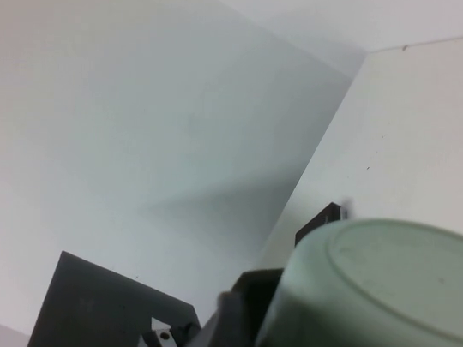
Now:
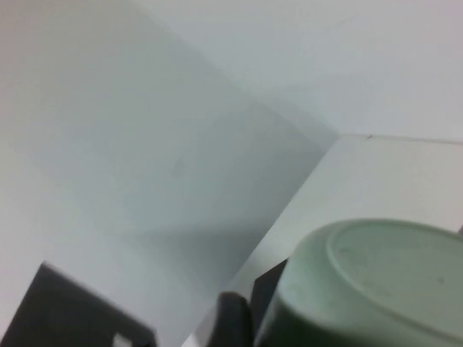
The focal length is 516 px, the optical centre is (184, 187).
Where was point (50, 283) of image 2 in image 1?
[71, 274]
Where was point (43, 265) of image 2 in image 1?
[63, 255]
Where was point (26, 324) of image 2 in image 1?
[50, 325]
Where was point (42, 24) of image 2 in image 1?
out of view
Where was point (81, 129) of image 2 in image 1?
[75, 103]
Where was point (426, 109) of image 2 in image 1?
out of view
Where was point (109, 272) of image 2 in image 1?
[133, 251]
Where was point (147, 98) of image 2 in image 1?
[140, 55]
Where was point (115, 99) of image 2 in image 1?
[106, 63]
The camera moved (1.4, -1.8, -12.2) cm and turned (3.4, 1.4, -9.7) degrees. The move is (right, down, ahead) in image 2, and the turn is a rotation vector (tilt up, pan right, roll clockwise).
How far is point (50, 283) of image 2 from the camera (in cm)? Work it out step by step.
Same point in image 1: (71, 274)
Lens distortion: small
Corrected for the turn = (71, 274) rotated by (-3.4, -1.4, 9.7) degrees = (41, 285)
Shift in x = 41 - 50 = -9 px, too small to triangulate
Estimated depth ≈ 106.4 cm
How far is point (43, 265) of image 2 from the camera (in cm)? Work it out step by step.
Same point in image 1: (63, 255)
Lens distortion: small
Corrected for the turn = (63, 255) rotated by (-3.4, -1.4, 9.7) degrees = (36, 264)
Shift in x = 36 - 43 = -7 px, too small to triangulate
Estimated depth ≈ 113.8 cm
